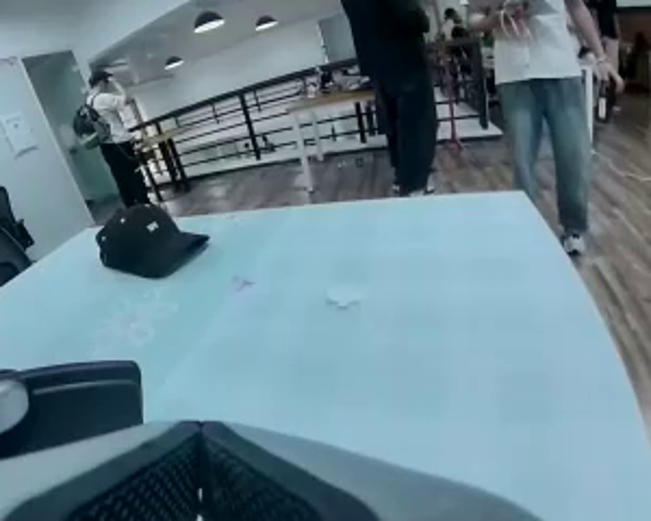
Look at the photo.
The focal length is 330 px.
From where this photo was taken, how far away is point (274, 194)?
Answer: 292 centimeters
Depth to point (422, 150), please.
Answer: 208 centimeters
What's the camera depth reading for point (448, 446)?
Answer: 25 centimeters
At what distance from the camera does point (454, 31) appear?
Answer: 373 centimeters
Can you tell if point (378, 68) is closer to the camera than point (118, 411)? Return a boolean.
Answer: false
camera to point (259, 170) distance pls
Answer: 373 centimeters
From point (448, 446), how far is point (118, 411)?
Answer: 25 centimeters
